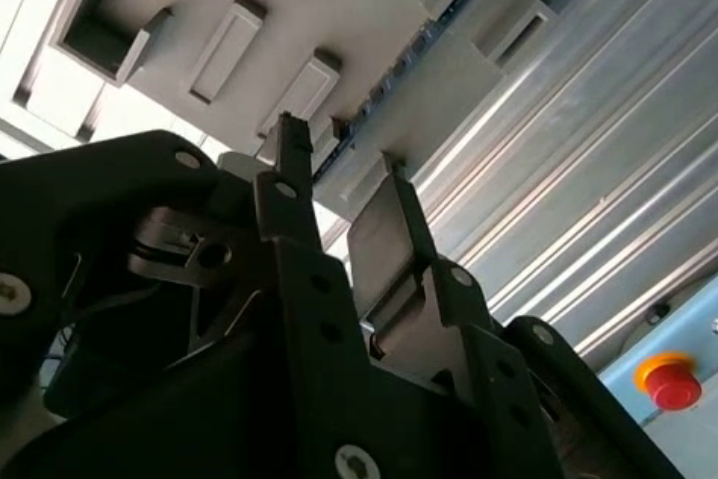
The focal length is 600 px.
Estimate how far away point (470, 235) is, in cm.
37.6
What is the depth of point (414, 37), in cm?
30.5
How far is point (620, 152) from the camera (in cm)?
34.1
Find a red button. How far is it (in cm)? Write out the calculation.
Position in the image: (671, 385)
Opposite edges: (659, 367), (687, 408)
Size in pixels = √((687 − 659)² + (408 − 367)²) = 50 px
Real size ≈ 2.9 cm
Distance = focal length × real size ÷ size in pixels = 600 × 2.9 ÷ 50 = 34.8 cm
